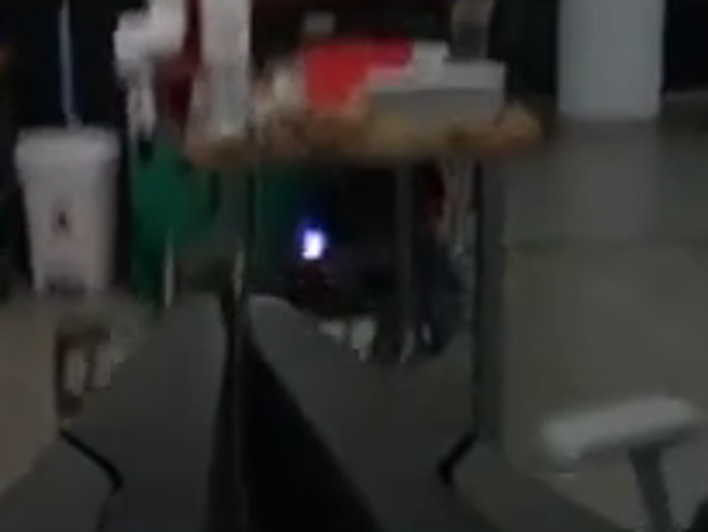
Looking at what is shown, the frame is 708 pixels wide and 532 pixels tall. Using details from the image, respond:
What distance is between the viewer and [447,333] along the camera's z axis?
3622 mm

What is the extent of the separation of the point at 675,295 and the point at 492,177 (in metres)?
2.193

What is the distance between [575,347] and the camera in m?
3.997

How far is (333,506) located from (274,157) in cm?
248.0

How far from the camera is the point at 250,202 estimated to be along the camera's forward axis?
2.622 m

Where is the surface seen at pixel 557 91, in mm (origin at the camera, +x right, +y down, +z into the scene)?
(1057, -944, 6218)

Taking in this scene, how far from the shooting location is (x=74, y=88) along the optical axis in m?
5.176

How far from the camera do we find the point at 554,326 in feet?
13.711

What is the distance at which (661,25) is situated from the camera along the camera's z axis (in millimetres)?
6149

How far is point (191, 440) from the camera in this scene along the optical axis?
7.5cm

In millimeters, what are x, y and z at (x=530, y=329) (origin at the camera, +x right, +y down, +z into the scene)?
(596, 216, 4167)

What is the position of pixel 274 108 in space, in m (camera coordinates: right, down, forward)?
(-0.200, -0.385, 2.734)

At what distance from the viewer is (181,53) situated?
2.555 m

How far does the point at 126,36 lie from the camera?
2519mm
